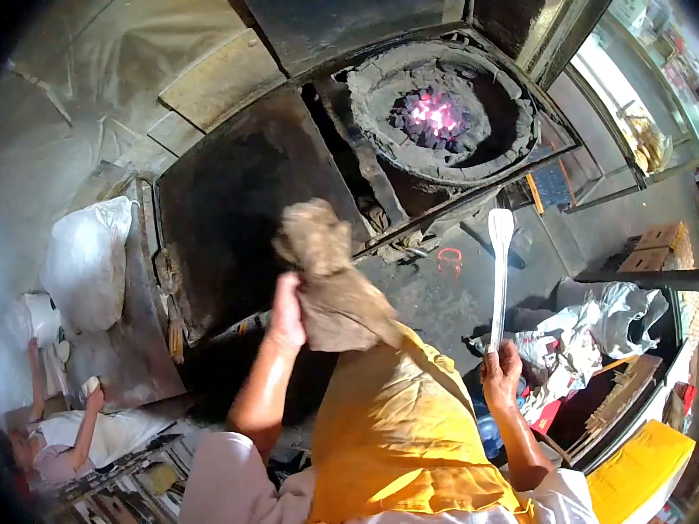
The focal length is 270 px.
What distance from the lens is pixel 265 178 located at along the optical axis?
67.4cm

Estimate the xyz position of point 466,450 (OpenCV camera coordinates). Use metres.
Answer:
(0.162, 0.267, 0.283)

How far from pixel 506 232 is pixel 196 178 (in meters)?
0.85

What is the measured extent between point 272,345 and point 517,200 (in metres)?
1.34

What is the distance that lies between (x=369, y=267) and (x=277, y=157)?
2.539 ft

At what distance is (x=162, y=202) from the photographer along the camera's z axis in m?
0.76

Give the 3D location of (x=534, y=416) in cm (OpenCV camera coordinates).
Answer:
(78.3, 66.1, 80.2)

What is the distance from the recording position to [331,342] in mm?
401

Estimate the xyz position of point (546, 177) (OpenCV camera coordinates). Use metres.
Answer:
(0.860, -0.377, 0.904)

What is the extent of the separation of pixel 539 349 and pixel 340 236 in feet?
3.00

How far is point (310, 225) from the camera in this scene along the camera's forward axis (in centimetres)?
36.9

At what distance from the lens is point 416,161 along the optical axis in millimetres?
631

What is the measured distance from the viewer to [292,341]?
398 mm

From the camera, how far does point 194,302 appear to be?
2.254 ft

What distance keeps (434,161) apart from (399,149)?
4.41 inches

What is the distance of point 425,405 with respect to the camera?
0.39m

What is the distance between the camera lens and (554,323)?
82.3cm
